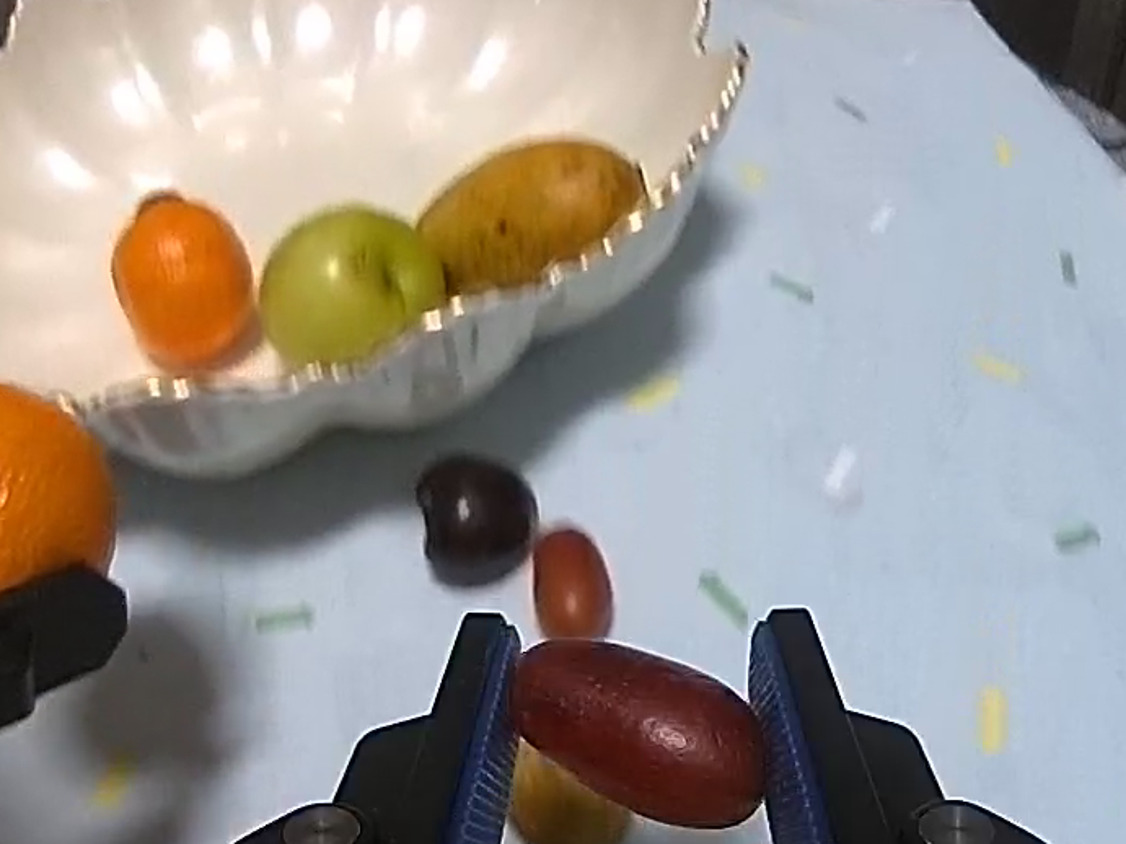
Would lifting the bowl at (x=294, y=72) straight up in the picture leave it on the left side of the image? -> yes
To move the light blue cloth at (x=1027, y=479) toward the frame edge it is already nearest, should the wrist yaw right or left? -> left
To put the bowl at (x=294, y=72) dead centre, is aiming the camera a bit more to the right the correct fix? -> no
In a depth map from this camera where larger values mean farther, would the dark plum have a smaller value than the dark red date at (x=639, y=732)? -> no
